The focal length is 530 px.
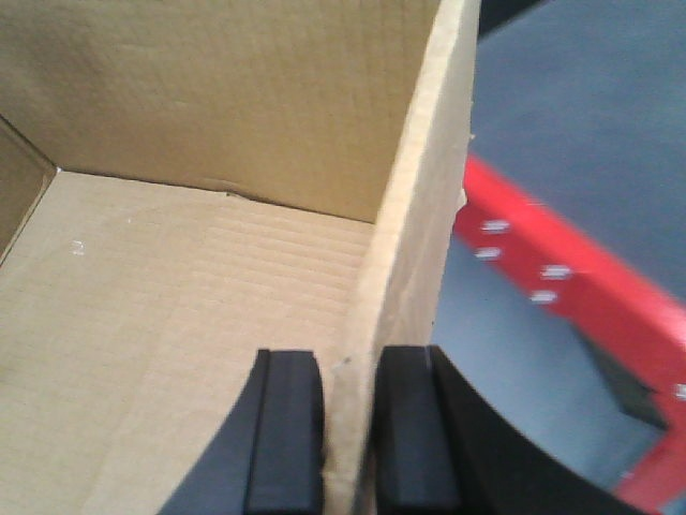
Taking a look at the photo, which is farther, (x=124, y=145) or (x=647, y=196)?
(x=647, y=196)

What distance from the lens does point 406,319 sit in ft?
0.40

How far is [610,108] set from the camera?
2.237 feet

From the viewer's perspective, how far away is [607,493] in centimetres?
6.4

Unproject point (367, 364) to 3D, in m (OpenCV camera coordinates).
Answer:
(0.004, 0.021, 0.088)

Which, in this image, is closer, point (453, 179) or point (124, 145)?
point (453, 179)

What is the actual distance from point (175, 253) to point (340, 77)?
16.8cm

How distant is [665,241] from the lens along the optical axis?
1.857 ft

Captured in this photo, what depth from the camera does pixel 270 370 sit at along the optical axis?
93mm

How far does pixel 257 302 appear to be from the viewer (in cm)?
31.5

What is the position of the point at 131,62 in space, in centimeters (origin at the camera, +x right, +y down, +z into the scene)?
(-10.8, -9.2, 27.5)

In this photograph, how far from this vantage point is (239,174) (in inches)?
13.04

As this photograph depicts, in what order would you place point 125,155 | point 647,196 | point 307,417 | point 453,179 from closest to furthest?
1. point 307,417
2. point 453,179
3. point 125,155
4. point 647,196

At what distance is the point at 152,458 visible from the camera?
0.28 m

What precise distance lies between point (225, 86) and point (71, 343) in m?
0.18

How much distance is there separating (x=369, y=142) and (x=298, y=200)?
0.08 m

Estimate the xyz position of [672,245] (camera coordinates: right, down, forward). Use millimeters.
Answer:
(349, 5, 564)

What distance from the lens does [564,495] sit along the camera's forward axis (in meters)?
0.06

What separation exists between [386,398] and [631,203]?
600mm

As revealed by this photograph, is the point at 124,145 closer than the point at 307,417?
No

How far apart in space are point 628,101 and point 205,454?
751 mm

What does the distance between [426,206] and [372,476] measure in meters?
0.06

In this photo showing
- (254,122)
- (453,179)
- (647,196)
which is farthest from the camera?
(647,196)
